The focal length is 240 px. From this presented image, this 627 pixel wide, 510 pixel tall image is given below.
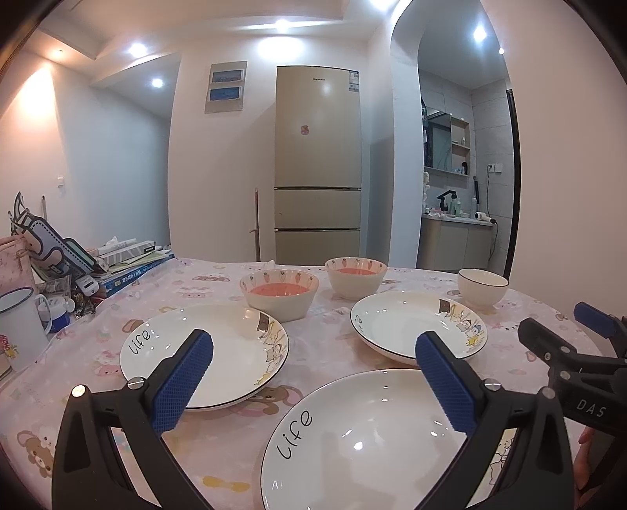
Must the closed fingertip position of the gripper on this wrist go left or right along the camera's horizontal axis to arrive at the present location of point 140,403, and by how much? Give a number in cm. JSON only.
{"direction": "left", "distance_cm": 5.4}

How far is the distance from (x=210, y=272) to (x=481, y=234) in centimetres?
204.1

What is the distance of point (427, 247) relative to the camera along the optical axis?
169.1cm

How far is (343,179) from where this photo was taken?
54.04 inches

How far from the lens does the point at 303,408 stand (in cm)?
16.8

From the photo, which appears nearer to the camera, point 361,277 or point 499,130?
point 361,277

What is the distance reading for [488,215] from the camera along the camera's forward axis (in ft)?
6.063

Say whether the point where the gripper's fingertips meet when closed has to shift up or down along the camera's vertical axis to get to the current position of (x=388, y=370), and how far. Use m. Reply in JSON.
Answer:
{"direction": "down", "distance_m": 0.070}

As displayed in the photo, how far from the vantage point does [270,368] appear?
237mm

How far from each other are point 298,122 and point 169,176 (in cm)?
118.3

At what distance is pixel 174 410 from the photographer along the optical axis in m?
0.065

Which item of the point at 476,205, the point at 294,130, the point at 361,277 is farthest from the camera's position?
the point at 476,205

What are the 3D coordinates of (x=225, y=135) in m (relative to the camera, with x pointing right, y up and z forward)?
(-0.684, 0.992, 1.628)

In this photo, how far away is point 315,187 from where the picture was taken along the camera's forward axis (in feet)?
4.486

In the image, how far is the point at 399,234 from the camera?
1.586 meters

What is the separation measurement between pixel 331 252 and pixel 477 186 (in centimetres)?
180.2

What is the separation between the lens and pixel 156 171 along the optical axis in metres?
2.748

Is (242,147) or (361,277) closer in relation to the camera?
(361,277)

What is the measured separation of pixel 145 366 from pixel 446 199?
2.359m

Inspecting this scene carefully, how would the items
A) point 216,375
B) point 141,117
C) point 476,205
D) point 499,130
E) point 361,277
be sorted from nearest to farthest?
point 216,375 → point 361,277 → point 499,130 → point 476,205 → point 141,117

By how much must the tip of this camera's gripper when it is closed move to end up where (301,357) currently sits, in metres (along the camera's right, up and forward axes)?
(-0.012, -0.082, 0.146)

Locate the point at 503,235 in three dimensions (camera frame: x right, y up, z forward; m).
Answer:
(1.745, 0.241, 1.671)

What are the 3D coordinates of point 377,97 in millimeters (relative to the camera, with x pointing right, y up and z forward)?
(521, 1301, 1531)

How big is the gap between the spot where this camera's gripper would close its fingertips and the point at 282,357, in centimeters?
12.5

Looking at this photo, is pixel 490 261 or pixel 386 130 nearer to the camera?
pixel 386 130

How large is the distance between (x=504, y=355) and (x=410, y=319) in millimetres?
169

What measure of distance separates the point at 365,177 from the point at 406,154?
0.488 metres
